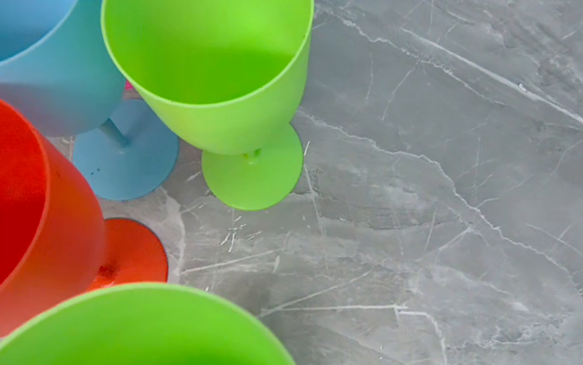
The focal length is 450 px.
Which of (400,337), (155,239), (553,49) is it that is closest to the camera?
(400,337)

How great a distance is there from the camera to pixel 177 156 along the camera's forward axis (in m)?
0.339

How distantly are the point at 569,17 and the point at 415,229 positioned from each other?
0.748 feet

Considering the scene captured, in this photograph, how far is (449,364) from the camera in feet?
0.971

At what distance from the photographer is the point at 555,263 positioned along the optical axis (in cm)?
31.3

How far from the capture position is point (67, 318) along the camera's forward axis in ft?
0.342

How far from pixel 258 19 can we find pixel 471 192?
0.645 feet

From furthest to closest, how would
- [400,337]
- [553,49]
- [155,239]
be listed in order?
[553,49] > [155,239] > [400,337]

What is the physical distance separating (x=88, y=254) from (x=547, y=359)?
0.950 feet

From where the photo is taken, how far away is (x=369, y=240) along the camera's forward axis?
0.320 m

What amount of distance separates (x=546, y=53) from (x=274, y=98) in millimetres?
292

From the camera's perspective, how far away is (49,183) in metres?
0.163

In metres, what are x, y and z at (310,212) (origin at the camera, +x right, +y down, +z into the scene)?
(0.015, 0.020, 0.327)

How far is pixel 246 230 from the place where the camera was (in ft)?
1.062

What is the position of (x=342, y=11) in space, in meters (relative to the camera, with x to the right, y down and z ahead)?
(0.044, -0.134, 0.374)

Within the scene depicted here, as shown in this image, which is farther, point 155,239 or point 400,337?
point 155,239

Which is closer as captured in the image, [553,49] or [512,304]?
[512,304]

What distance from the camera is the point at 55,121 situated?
217mm

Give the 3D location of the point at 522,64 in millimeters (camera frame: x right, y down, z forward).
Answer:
(191, -91, 359)

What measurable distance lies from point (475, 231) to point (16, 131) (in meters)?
0.282

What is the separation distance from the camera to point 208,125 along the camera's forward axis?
7.29 inches

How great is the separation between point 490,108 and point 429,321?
0.537 ft
